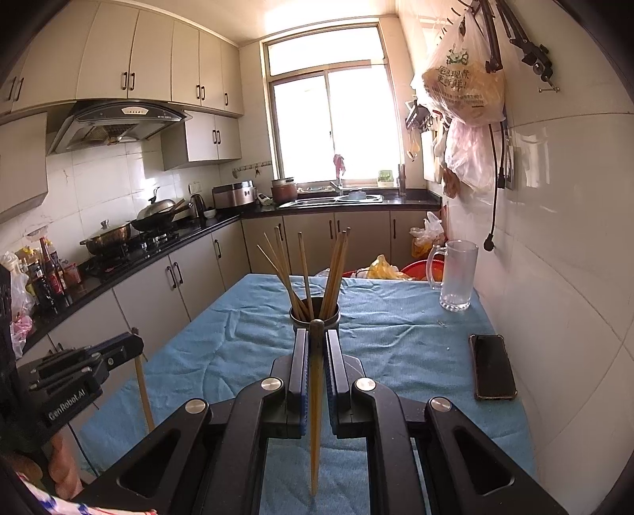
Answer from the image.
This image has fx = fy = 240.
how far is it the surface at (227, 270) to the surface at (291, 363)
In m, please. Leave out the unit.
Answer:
1.68
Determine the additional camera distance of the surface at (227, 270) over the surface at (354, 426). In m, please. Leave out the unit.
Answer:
1.60
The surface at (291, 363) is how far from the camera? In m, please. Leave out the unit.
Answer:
0.09
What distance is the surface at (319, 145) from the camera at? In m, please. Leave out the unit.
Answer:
2.00
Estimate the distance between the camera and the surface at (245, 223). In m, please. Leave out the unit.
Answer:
1.79
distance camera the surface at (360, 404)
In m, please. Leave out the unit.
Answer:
0.07
